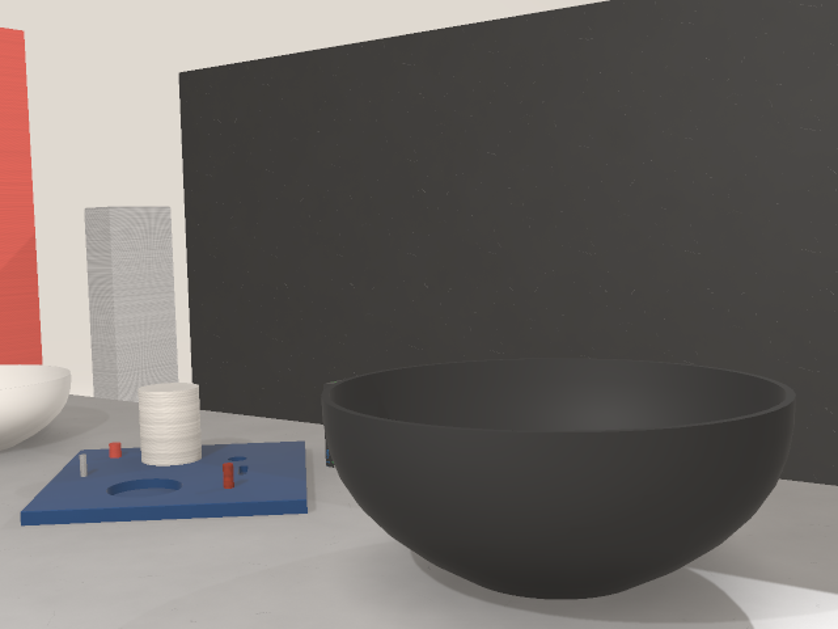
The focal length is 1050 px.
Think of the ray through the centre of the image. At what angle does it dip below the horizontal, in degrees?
5°
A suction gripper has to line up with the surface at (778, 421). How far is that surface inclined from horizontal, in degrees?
88°
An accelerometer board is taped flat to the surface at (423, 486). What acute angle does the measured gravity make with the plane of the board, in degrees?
15°
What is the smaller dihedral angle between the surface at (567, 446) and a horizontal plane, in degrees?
88°
